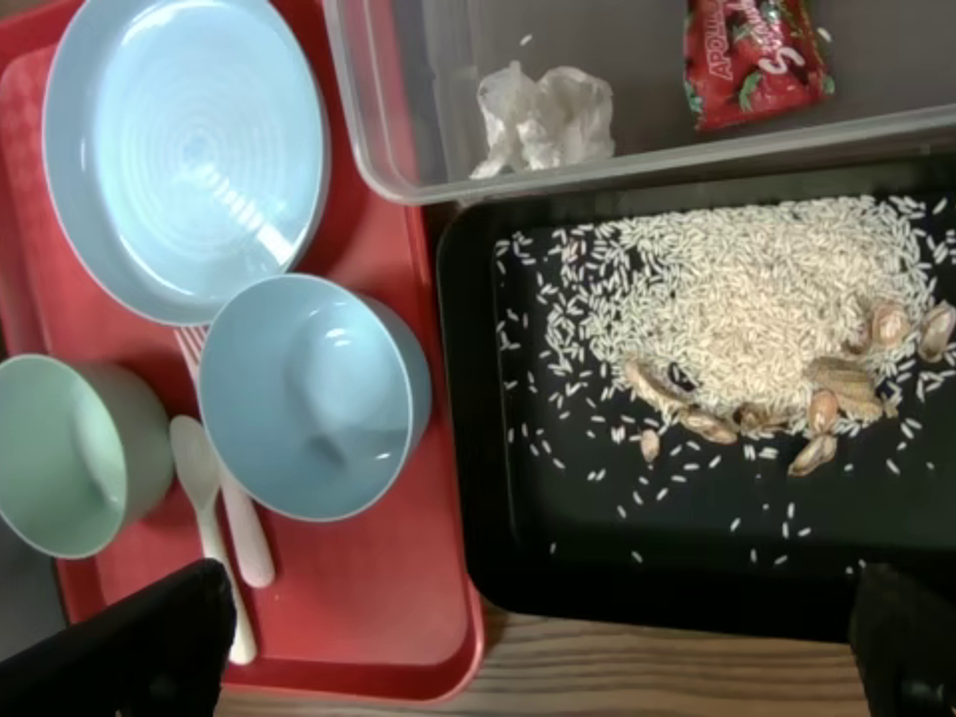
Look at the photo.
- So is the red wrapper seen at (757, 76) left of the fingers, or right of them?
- Right
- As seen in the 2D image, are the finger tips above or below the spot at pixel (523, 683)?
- Above
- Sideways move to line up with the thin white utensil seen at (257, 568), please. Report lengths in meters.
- Left by 0.169 meters
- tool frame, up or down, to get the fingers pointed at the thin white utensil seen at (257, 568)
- Down
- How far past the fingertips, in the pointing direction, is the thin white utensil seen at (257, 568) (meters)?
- Approximately 0.220 meters
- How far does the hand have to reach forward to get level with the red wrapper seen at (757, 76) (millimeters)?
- Approximately 209 millimeters
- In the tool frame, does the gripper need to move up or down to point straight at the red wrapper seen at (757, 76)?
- Up
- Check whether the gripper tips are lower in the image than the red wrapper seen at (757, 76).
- Yes
